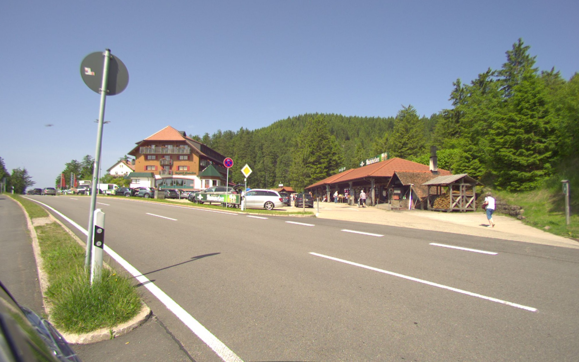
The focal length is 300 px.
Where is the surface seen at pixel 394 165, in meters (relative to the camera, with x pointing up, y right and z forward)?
(1.62, 12.92, 35.40)

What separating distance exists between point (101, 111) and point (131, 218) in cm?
1113

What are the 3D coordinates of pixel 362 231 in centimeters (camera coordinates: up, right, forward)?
(-171, 262, 1019)

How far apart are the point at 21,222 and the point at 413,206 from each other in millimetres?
28229

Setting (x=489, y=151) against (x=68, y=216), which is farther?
(x=489, y=151)

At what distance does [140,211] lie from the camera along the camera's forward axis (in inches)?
691

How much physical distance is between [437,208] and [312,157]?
49.5 meters

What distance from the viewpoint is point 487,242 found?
8.79 m

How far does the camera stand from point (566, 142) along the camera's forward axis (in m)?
20.1

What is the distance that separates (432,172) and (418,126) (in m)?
43.3

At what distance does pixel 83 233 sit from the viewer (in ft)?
31.2

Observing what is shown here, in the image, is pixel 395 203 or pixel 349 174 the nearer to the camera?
pixel 395 203

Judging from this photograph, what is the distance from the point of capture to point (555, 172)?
19.3 metres

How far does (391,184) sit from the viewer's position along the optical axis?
103 ft

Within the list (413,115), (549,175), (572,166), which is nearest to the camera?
(572,166)

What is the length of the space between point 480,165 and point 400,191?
8330 mm

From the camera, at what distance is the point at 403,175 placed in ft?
97.0

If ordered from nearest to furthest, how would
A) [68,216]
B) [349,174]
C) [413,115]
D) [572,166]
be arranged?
[68,216] < [572,166] < [349,174] < [413,115]

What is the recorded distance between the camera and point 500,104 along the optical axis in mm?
27560

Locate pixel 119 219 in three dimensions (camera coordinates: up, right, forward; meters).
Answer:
(-1.70, -7.35, 13.36)

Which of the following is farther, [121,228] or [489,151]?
[489,151]

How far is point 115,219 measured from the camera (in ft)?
43.7

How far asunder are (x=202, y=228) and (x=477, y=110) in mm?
26624
